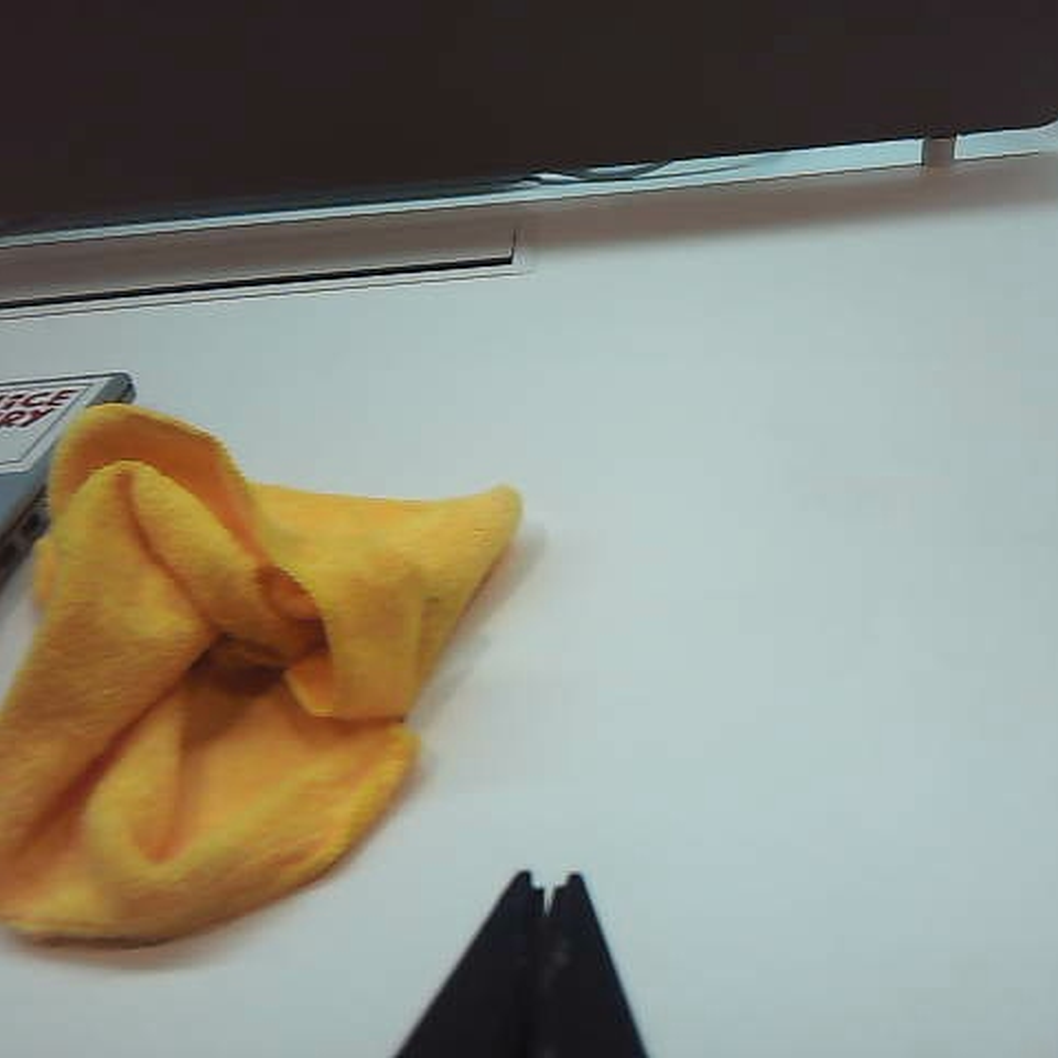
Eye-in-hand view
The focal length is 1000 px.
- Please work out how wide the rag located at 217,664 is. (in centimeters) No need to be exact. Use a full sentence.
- The rag located at 217,664 has a width of 10 centimeters.
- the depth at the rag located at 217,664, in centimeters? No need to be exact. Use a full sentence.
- The camera sees the rag located at 217,664 at a depth of 31 centimeters.
